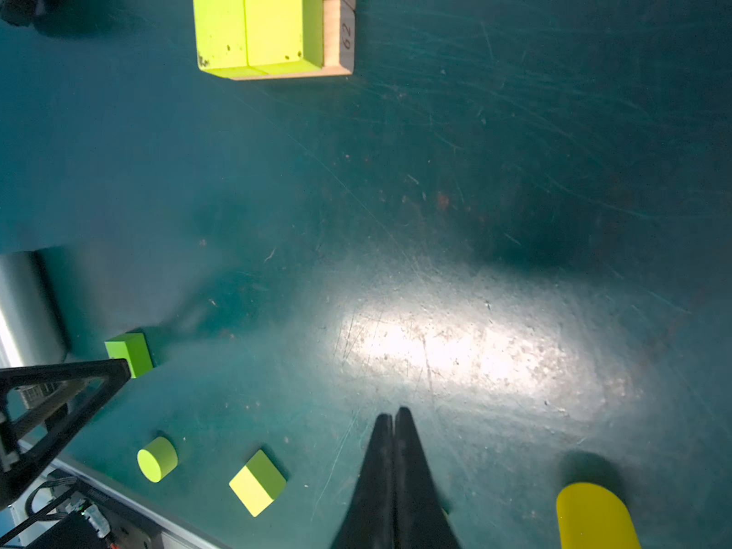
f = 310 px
The camera is separated from the spot at pixel x=176, y=383 by 0.272 m.
The real-world distance between the spot at pixel x=58, y=311 and the spot at pixel x=565, y=230 is approximately 0.443 m.
The camera sees the spot at pixel x=58, y=311 at a depth of 0.331 m.
The distance between the lens and the spot at pixel x=558, y=259 is 0.126 m.
Between the spot at pixel x=378, y=326 and the spot at pixel x=565, y=230, the one lying at greater depth is the spot at pixel x=378, y=326.
The straight-line distance between the spot at pixel x=558, y=259 and the spot at pixel x=378, y=326 is 0.094 m.
The spot at pixel x=692, y=340 sits 0.113 m from the camera.
